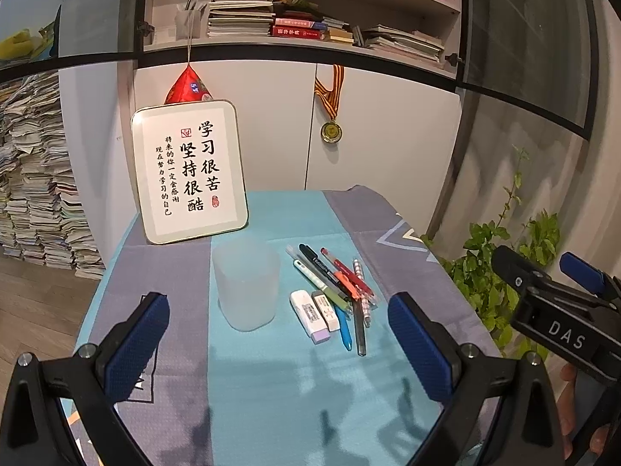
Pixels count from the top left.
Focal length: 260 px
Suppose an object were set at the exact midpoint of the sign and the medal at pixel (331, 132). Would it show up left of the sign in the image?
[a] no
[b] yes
a
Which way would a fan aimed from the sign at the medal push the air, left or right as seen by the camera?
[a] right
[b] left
a
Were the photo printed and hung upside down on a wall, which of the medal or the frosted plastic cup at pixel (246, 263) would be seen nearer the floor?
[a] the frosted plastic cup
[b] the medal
b
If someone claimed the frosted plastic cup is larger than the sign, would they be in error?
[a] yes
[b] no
a
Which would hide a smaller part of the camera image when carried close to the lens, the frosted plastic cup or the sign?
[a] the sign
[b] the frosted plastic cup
b
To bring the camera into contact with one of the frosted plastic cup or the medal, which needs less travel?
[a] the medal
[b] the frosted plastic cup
b
